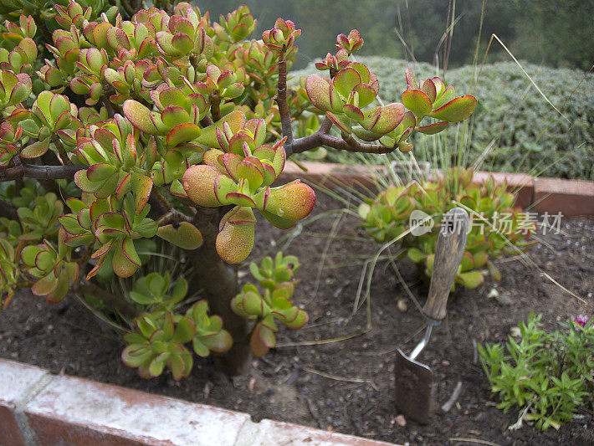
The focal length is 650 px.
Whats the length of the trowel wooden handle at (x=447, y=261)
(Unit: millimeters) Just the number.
139

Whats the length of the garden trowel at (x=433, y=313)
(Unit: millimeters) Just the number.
261

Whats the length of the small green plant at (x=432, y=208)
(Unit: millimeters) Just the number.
259

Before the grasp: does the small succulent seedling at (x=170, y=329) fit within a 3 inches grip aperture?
No

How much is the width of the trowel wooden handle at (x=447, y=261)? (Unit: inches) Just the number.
1.2

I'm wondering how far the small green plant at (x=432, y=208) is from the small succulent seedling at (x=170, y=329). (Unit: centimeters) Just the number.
42.6

